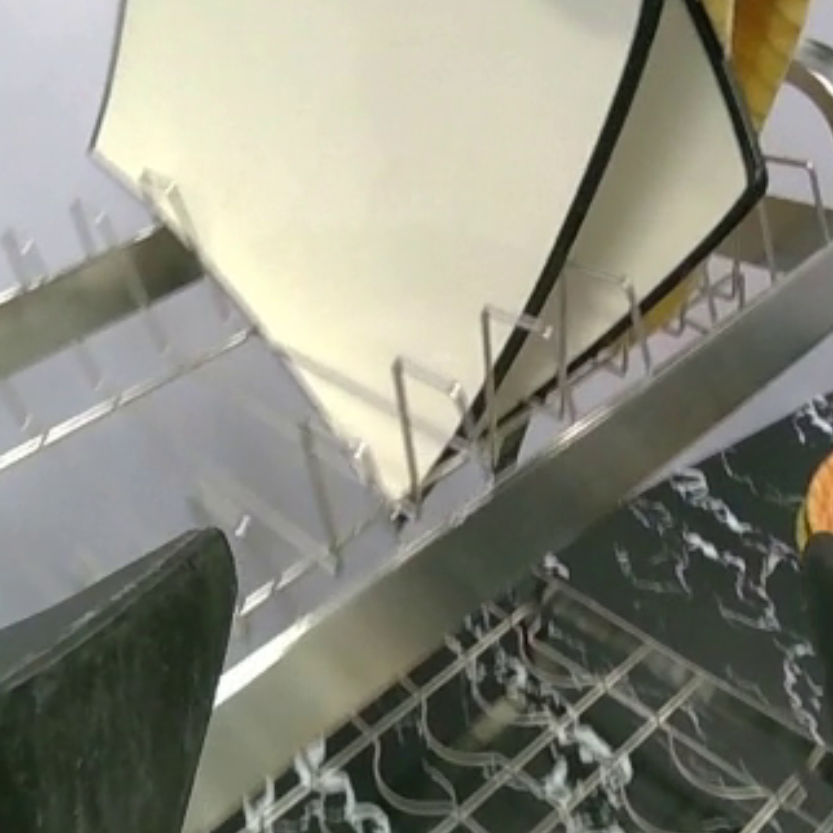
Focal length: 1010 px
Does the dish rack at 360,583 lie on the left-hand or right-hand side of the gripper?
left

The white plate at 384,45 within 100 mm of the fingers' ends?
no

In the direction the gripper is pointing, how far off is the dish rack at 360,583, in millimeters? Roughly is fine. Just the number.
37

